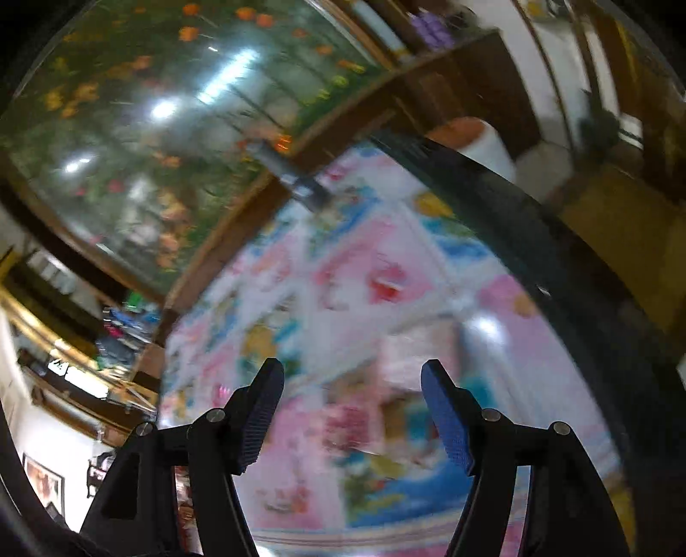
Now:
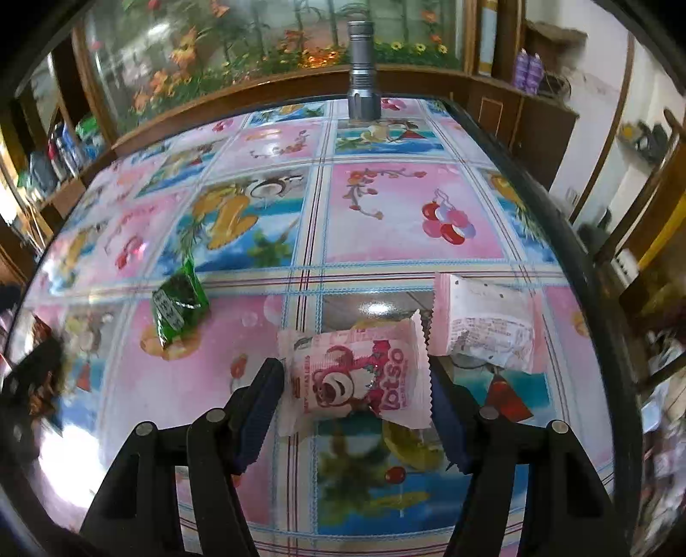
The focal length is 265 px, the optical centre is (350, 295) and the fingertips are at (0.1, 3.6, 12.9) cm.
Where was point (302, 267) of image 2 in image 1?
[308, 370]
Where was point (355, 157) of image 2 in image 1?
[322, 256]
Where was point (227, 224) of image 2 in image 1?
[264, 356]
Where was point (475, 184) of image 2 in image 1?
[405, 223]
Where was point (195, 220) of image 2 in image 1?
[246, 360]
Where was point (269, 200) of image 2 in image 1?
[282, 327]
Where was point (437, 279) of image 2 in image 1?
[378, 345]
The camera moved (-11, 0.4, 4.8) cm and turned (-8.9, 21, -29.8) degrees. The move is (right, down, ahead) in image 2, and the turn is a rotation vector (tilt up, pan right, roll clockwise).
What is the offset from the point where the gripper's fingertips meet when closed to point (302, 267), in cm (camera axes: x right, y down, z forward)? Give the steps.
Same point in image 1: (308, 370)
Lens distortion: small
With the camera's turn undone = (308, 370) rotated by (8.9, -21, 29.8) degrees = (177, 275)
Parallax in x = 177 - 302 = -125 px
Pixels from centre = 177 - 350 = -173 px
Depth = (focal length * move right - pixels from centre * move ahead) / parallax = (265 * (-11) - (-173) * 4.8) / (-125) = (-2915 - (-830.4)) / (-125) = -2084.6 / (-125) = 16.7 cm
Right of the camera = (x - centre x) * depth / focal length = (302 - 350) * 16.7 / 265 = -3.0 cm
Down from the camera = (y - centre y) * depth / focal length = (267 - 295) * 16.7 / 265 = -1.8 cm
From the fingertips = (right, down, depth) - fingertips = (-3.0, -1.8, 16.7) - (0.1, 3.6, 12.9) = (-3.1, -5.4, 3.8) cm
Between the fingers? no
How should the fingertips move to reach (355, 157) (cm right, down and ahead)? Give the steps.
Same point in image 1: (322, 256)
Lens distortion: large, but it mostly cancels out here
With the camera's turn undone = (322, 256) rotated by (8.9, -21, 29.8) degrees = (256, 171)
Parallax in x = 256 - 355 = -99 px
Pixels from centre = 256 - 350 = -94 px
Depth = (focal length * move right - pixels from centre * move ahead) / parallax = (265 * (-11) - (-94) * 4.8) / (-99) = (-2915 - (-451.2)) / (-99) = -2463.8 / (-99) = 24.9 cm
Right of the camera ~ 0.5 cm
Down from the camera ~ -14.3 cm
From the fingertips = (right, down, depth) - fingertips = (0.5, -14.3, 24.9) - (0.1, 3.6, 12.9) = (0.4, -17.9, 12.0) cm
Between the fingers? no
